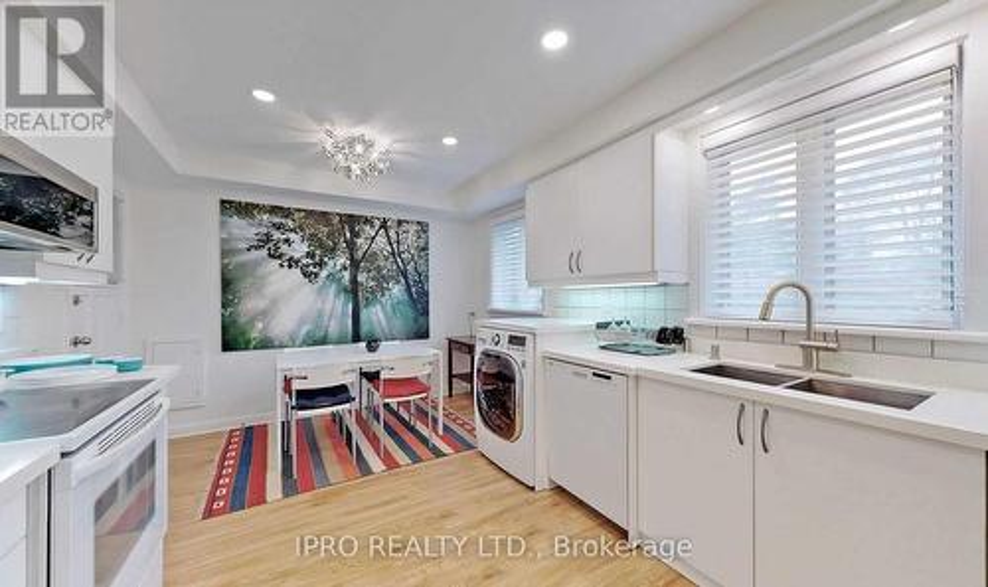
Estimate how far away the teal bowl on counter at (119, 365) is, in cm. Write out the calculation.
Endpoints: (94, 363), (143, 365)
True size ≈ 21.2 cm
Apparent size = sqrt((143 - 94)^2 + (365 - 363)^2) = 49 px
Focal length ≈ 380 px
Depth = focal length * true size / apparent size = 380 * 21.2 / 49 = 164.4 cm
